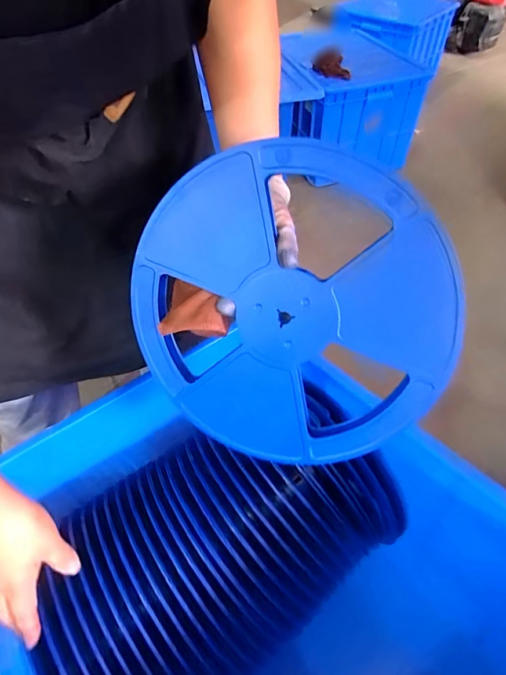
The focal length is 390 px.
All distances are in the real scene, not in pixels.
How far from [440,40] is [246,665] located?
2855 mm

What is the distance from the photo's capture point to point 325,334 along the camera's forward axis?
379 millimetres

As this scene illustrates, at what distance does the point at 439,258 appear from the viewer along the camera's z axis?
0.330 m

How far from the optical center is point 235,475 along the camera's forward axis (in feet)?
2.550

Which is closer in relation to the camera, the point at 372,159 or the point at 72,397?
the point at 72,397

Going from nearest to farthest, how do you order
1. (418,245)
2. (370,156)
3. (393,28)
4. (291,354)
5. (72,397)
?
(418,245) → (291,354) → (72,397) → (370,156) → (393,28)

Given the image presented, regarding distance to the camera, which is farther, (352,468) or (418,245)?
(352,468)

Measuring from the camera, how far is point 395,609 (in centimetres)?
64.7

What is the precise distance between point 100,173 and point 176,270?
0.164 metres

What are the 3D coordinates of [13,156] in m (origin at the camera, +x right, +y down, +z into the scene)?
(-0.236, -0.180, 0.386)

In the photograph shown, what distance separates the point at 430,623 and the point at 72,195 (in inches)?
30.44

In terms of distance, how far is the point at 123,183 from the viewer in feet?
1.556

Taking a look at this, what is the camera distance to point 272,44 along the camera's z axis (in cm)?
35.7

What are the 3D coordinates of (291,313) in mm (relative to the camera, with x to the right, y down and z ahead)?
(38, -26, 382)

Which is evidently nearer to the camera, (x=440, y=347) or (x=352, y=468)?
(x=440, y=347)

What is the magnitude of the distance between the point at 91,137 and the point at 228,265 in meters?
0.196

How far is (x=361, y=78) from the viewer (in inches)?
54.82

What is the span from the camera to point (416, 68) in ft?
4.620

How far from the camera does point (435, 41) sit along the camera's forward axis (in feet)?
6.638

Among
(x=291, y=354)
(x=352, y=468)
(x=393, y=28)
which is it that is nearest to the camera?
(x=291, y=354)

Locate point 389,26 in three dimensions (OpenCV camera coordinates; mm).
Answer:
(710, -1625, 1880)

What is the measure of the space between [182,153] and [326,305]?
0.295 m

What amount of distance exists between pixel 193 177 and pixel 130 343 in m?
0.376
